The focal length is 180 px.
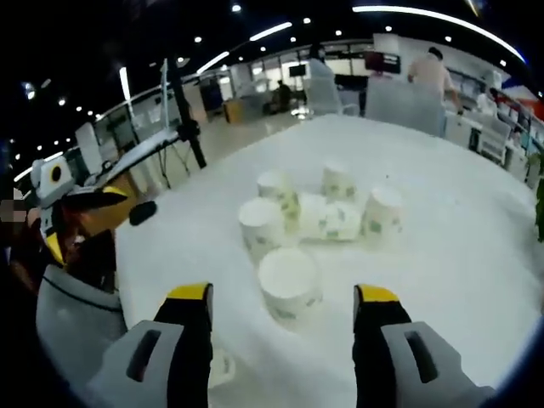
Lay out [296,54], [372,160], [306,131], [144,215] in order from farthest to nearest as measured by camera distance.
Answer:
[296,54], [306,131], [372,160], [144,215]

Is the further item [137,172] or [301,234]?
[137,172]

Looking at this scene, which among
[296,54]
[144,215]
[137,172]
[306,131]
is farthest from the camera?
[296,54]

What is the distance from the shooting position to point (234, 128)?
436.0 cm

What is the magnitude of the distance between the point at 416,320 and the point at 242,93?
231.42 inches

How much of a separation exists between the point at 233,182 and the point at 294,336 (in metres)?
0.38

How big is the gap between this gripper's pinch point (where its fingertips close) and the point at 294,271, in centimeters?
1.7

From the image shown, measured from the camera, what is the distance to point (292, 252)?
0.16 meters

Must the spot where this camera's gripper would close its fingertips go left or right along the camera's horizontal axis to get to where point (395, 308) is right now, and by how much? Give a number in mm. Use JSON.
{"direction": "right", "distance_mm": 45}

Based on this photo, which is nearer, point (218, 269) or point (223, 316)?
point (223, 316)

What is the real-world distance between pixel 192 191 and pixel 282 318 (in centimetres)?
41.2

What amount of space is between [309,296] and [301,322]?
64 mm

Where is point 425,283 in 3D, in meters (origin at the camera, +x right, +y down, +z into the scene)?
(0.194, 0.103, 0.169)

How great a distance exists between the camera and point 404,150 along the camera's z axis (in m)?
0.48

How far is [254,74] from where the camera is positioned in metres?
4.41

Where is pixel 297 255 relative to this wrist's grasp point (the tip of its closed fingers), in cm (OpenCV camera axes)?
(0.3, -1.2, 3.0)

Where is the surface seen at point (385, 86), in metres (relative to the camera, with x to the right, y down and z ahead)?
(0.552, -0.643, 0.679)

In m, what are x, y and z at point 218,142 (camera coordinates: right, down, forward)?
(-1.385, -1.419, 3.599)

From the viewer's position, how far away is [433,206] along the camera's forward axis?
27.1 centimetres

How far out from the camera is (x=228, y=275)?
0.779ft

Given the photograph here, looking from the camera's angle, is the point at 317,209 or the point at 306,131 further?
the point at 306,131

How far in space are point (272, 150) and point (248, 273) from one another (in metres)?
0.44

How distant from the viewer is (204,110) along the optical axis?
4.75 metres

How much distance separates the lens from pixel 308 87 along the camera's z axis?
1756mm

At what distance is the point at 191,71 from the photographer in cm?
388.9

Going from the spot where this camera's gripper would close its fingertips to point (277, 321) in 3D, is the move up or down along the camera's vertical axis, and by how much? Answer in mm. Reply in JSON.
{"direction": "down", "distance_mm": 74}

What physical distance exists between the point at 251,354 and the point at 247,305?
65mm
